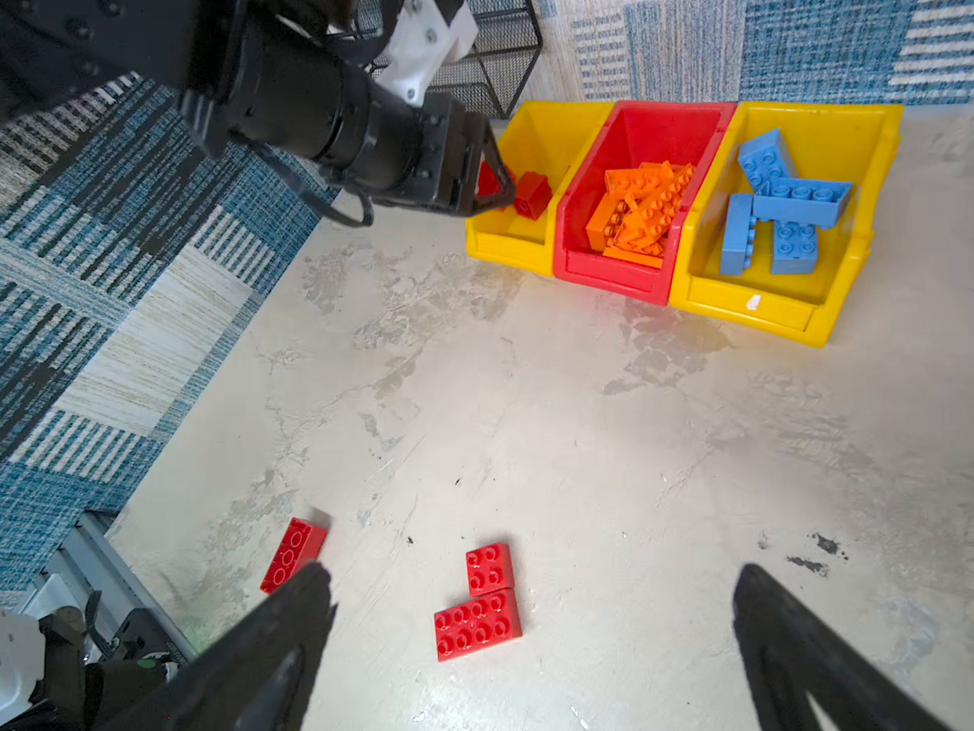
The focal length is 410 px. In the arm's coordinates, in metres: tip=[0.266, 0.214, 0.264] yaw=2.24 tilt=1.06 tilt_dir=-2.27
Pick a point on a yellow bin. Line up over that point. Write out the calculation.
Yellow bin: at (841, 139)
Spot straight below the gripper: (647, 621)
Error right in the picture ≈ 0.215 m
Error up in the picture ≈ 0.319 m
Picture right, in the arm's axes = (cos(yaw), sin(yaw)) = (cos(2.24), sin(2.24)) = (-0.620, 0.784)
Picture up, in the arm's axes = (-sin(yaw), cos(yaw)) = (-0.784, -0.620)
Move = error right × picture right + error up × picture up = 0.215 × (-0.620, 0.784) + 0.319 × (-0.784, -0.620) = (-0.383, -0.029) m
New position = tip + move = (0.266, 0.214) + (-0.383, -0.029) = (-0.117, 0.185) m
Distance to move = √((-0.383)² + (-0.029)²) = 0.384 m
Lined up to begin with (within 0.02 m)? 0.384 ≥ 0.02, so no
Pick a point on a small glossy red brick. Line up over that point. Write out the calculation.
Small glossy red brick: at (487, 561)
Spot straight below the gripper: (647, 621)
Error right in the picture ≈ -0.118 m
Error up in the picture ≈ 0.041 m
Picture right, in the arm's axes = (cos(yaw), sin(yaw)) = (cos(2.24), sin(2.24)) = (-0.620, 0.784)
Picture up, in the arm's axes = (-sin(yaw), cos(yaw)) = (-0.784, -0.620)
Move = error right × picture right + error up × picture up = -0.118 × (-0.620, 0.784) + 0.041 × (-0.784, -0.620) = (0.041, -0.118) m
New position = tip + move = (0.266, 0.214) + (0.041, -0.118) = (0.307, 0.096) m
Distance to move = √(0.041² + (-0.118)²) = 0.125 m
Lined up to begin with (within 0.02 m)? 0.125 ≥ 0.02, so no
